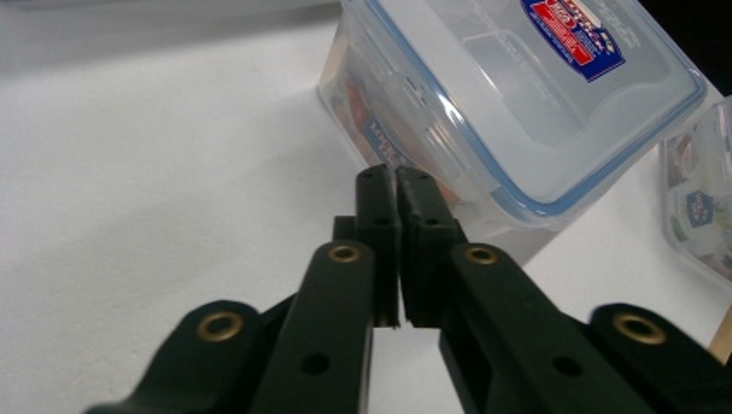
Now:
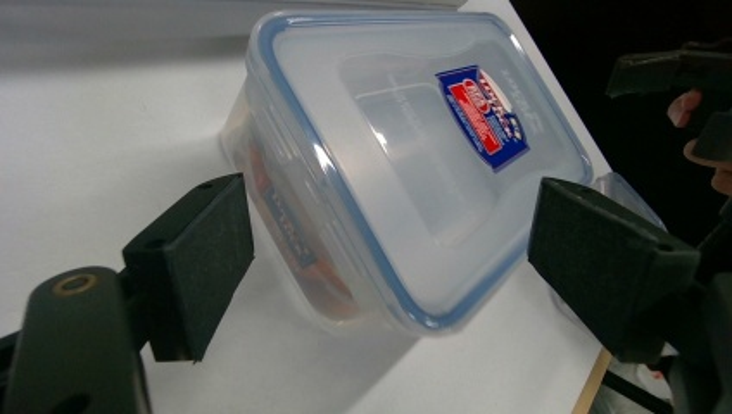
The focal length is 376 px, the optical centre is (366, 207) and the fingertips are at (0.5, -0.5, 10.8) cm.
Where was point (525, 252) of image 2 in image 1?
[634, 156]
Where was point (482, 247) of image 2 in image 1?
[585, 149]
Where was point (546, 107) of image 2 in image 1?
[640, 23]
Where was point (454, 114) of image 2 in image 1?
[540, 30]
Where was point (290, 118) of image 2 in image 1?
[388, 38]
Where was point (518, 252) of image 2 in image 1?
[627, 153]
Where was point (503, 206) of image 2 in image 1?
[601, 114]
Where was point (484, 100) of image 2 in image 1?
[569, 17]
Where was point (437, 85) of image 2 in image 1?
[520, 6]
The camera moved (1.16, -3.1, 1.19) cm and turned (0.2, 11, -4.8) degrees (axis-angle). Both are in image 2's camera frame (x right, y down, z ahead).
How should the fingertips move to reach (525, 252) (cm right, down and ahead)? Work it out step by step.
Same point in image 1: (634, 156)
Lens distortion: small
Without the rotation = (634, 156) rotated by (-0.2, -11, 4.8) degrees = (540, 180)
Parallax in y = 180 - 252 = -72 px
Pixels from centre = 180 - 207 = -27 px
Depth = (focal length × move down - pixels from centre × move ahead) / parallax = (376 × (-3.1) - (-27) × 1.19) / (-72) = (-1165.6 - (-32.13)) / (-72) = -1133.47 / (-72) = 15.7 cm
Right of the camera = (x - centre x) × depth / focal length = (525 - 366) × 15.7 / 376 = 6.6 cm
Down from the camera = (y - centre y) × depth / focal length = (252 - 207) × 15.7 / 376 = 1.9 cm
Offset = (right, down, depth) - fingertips = (6.6, 1.9, 15.7) - (0.5, -0.5, 10.8) = (6.1, 2.4, 4.9) cm
Is that point where the fingertips would close? no
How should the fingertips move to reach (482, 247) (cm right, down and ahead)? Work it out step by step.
Same point in image 1: (585, 149)
Lens distortion: small
Without the rotation = (585, 149) rotated by (-0.2, -11, 4.8) degrees = (501, 169)
Parallax in y = 169 - 247 = -78 px
Pixels from centre = 169 - 207 = -38 px
Depth = (focal length × move down - pixels from centre × move ahead) / parallax = (376 × (-3.1) - (-38) × 1.19) / (-78) = (-1165.6 - (-45.22)) / (-78) = -1120.38 / (-78) = 14.4 cm
Right of the camera = (x - centre x) × depth / focal length = (482 - 366) × 14.4 / 376 = 4.4 cm
Down from the camera = (y - centre y) × depth / focal length = (247 - 207) × 14.4 / 376 = 1.5 cm
Offset = (right, down, depth) - fingertips = (4.4, 1.5, 14.4) - (0.5, -0.5, 10.8) = (3.9, 2.0, 3.6) cm
Is that point where the fingertips would close? no
